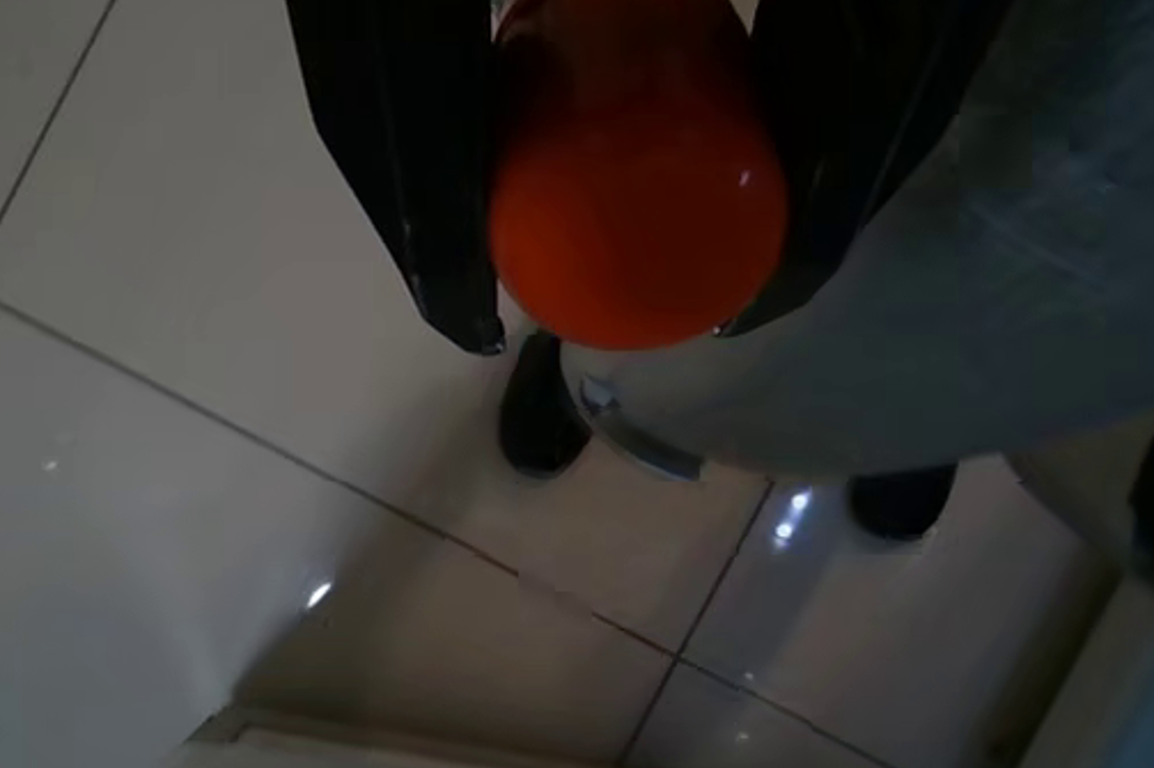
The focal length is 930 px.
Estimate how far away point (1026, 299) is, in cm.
10.8
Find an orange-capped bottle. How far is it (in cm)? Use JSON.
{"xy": [638, 214], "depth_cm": 7.3}
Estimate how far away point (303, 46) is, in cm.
6.8
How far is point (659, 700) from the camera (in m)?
0.59
